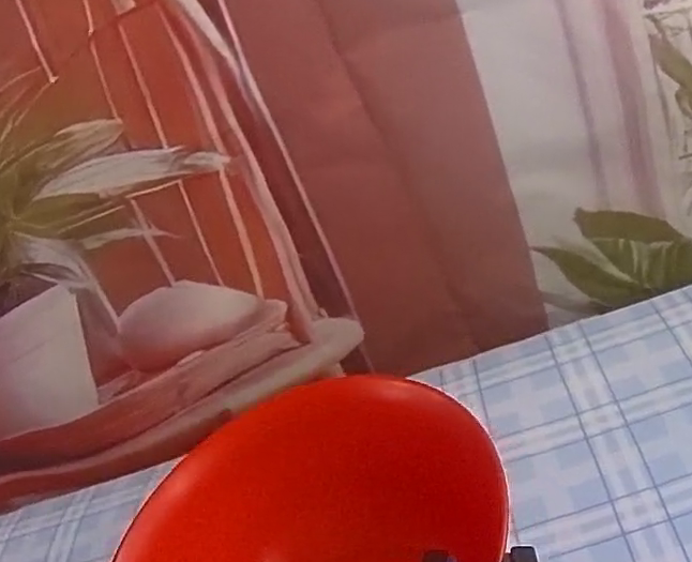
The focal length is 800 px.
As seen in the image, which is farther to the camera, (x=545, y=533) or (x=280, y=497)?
(x=545, y=533)

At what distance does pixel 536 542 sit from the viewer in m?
0.263

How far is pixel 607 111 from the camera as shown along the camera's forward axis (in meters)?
0.428

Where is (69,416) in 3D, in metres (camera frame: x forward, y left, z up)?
(0.505, 0.186, -0.085)

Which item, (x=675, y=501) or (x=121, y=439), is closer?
(x=675, y=501)

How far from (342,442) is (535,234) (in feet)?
0.990

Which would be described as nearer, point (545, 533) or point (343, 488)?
point (343, 488)

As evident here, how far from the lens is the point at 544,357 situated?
1.150ft

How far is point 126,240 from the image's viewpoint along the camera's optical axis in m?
0.456

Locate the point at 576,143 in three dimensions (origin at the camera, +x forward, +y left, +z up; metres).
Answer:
(0.440, -0.129, 0.080)

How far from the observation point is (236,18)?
39.7 cm

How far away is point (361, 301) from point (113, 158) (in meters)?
0.175

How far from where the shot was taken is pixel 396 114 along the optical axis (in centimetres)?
43.3

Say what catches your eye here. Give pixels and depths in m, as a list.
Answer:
- printed backdrop (322, 8): 0.398 m

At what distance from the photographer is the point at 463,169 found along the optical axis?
45.1cm

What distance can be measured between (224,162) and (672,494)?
0.962ft

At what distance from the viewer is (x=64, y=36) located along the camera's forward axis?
15.43 inches

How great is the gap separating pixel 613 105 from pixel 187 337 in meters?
0.288
